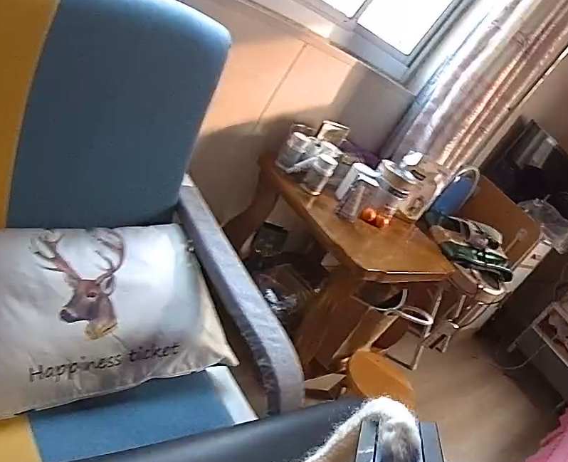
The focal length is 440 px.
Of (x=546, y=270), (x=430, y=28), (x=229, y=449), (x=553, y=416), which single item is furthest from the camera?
(x=546, y=270)

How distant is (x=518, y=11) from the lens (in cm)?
115.4

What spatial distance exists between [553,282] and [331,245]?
2.04m

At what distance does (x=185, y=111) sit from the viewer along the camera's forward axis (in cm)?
83.3

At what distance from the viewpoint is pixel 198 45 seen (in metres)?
0.79

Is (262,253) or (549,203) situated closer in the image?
(262,253)

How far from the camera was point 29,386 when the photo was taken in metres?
0.56

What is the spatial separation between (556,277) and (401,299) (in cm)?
170.9

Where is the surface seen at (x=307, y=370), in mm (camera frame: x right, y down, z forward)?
(63, 403, 1226)

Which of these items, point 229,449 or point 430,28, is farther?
point 430,28

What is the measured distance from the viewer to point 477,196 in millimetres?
2026

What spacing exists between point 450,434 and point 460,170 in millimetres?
1098

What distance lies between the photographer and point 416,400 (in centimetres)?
161.6

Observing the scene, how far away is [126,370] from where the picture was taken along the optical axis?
2.214 feet

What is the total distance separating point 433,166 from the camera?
1.39m

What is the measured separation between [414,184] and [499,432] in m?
1.27

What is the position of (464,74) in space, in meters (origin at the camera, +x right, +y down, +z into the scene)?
(0.560, -0.546, 1.307)

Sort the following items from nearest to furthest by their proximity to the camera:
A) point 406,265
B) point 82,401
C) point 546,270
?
point 82,401, point 406,265, point 546,270

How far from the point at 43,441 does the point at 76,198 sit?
42.1cm

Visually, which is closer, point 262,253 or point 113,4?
point 113,4

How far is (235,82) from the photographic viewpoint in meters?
1.14

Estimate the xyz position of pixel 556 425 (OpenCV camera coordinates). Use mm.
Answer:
(1484, 1053, 1889)

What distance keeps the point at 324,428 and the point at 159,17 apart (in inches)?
29.82
